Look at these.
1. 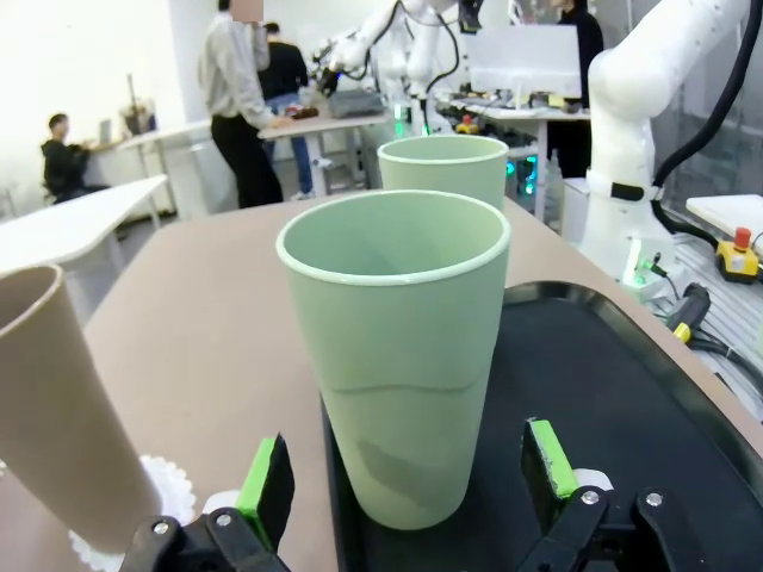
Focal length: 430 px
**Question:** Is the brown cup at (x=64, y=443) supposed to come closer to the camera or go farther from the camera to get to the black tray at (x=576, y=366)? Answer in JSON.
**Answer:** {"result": "farther"}

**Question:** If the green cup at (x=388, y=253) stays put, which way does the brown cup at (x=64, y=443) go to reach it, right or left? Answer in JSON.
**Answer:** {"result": "right"}

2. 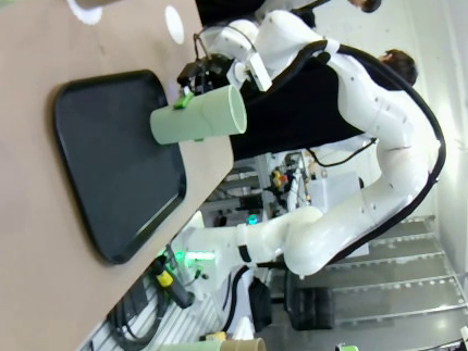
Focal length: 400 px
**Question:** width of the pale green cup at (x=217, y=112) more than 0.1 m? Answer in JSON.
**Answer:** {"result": false}

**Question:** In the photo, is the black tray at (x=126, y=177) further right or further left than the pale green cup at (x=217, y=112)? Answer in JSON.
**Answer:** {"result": "left"}

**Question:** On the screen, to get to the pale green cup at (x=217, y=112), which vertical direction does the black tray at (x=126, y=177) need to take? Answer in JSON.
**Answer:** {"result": "up"}

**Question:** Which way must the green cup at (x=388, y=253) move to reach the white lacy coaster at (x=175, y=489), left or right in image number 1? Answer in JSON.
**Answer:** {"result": "left"}

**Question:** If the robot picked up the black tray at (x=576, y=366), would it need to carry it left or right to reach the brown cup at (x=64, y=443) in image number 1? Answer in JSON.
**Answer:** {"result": "left"}

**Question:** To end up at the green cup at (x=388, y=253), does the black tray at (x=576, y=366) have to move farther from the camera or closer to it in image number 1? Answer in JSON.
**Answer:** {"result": "closer"}

